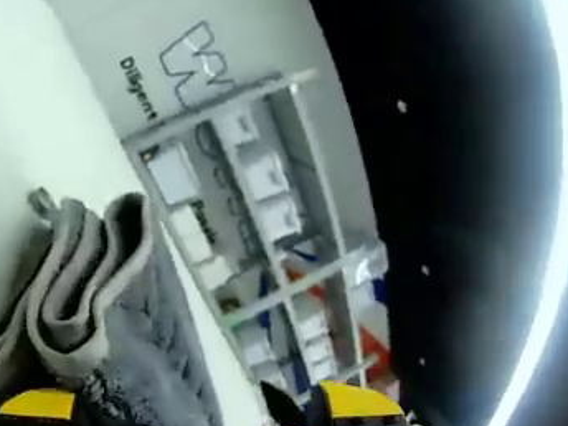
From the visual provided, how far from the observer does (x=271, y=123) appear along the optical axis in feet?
9.453

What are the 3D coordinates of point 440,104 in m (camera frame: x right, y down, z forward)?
(1.178, -0.775, 2.304)

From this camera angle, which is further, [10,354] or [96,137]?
[96,137]

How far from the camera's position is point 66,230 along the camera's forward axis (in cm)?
15.9

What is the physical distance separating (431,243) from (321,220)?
44.99 inches

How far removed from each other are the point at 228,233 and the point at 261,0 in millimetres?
2048

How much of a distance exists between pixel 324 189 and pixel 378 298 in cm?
230.0

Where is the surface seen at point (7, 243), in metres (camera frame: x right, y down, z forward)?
(-0.142, 0.015, 0.140)

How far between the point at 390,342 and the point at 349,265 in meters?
2.461

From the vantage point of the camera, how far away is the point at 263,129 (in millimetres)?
2867

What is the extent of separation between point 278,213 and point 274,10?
1.694 metres

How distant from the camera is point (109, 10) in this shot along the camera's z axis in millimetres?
2025

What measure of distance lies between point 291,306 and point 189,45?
225.9 centimetres

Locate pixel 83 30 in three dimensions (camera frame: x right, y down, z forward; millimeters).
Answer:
(-1357, -1377, 1991)

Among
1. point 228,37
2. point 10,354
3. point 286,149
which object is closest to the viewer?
point 10,354

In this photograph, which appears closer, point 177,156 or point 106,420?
point 106,420

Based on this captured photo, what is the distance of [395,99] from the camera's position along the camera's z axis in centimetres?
266.3

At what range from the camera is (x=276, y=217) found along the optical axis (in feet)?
8.118

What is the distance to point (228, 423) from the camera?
0.494 metres

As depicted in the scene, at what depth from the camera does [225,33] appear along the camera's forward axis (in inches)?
98.56

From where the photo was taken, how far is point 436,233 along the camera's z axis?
9.854ft

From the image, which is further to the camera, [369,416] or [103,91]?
[103,91]

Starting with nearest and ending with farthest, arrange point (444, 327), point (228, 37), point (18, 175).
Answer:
point (18, 175)
point (228, 37)
point (444, 327)
